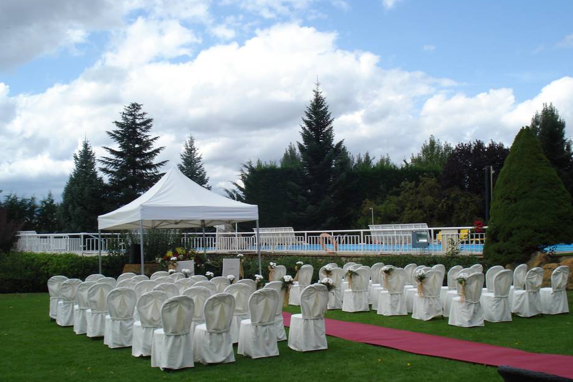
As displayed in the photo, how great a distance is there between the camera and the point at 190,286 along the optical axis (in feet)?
35.4

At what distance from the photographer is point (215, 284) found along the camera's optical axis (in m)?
10.3

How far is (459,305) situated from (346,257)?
344 inches

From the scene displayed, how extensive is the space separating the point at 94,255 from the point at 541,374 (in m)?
18.8

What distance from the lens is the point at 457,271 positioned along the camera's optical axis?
12.4 m

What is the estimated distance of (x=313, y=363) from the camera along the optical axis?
306 inches

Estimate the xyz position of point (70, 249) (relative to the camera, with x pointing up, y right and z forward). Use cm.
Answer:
(-229, -844, 2195)

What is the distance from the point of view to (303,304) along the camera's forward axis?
8.57m

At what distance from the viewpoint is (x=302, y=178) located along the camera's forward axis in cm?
3731

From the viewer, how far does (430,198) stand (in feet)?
99.5

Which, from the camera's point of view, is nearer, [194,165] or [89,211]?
[89,211]

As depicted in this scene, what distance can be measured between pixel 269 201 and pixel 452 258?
22043mm

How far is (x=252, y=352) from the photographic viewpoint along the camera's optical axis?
817cm

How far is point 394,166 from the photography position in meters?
37.5

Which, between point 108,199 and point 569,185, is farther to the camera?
point 108,199

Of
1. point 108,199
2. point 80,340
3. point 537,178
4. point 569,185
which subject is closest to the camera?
point 80,340

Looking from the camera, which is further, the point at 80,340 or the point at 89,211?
the point at 89,211

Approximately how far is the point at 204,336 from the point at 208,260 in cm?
1214

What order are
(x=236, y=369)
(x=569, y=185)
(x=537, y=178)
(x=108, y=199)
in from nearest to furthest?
1. (x=236, y=369)
2. (x=537, y=178)
3. (x=569, y=185)
4. (x=108, y=199)

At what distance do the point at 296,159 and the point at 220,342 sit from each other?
4381 cm

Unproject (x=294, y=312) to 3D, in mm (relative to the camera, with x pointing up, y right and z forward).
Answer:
(-2816, 193, 13004)

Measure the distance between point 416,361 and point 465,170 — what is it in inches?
1048

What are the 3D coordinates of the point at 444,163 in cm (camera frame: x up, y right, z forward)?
(166, 967, 3424)
